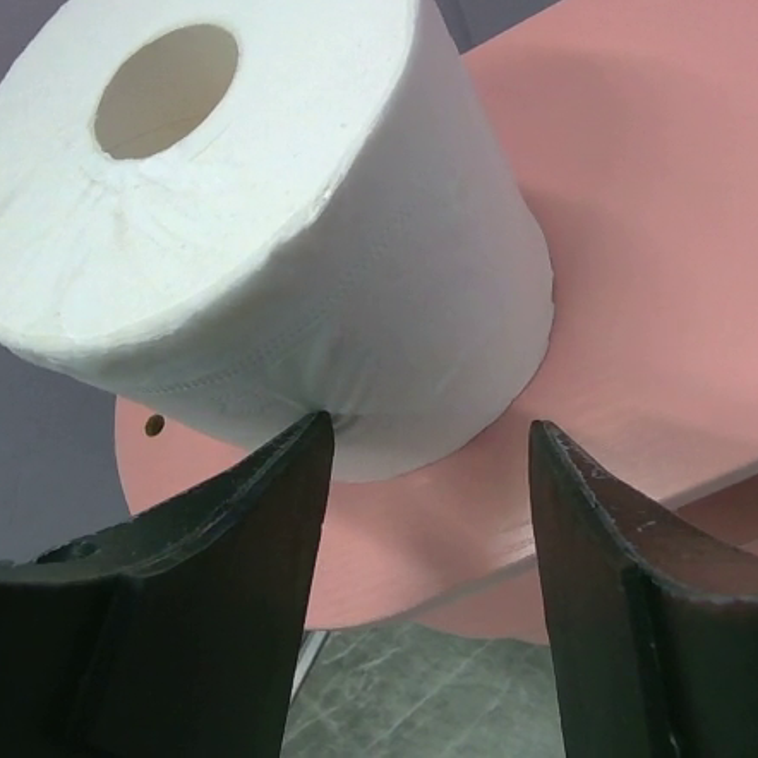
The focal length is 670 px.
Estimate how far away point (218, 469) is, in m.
0.215
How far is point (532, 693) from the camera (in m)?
0.489
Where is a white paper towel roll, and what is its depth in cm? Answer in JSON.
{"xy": [242, 213], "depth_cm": 11.1}
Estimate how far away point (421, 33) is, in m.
0.117
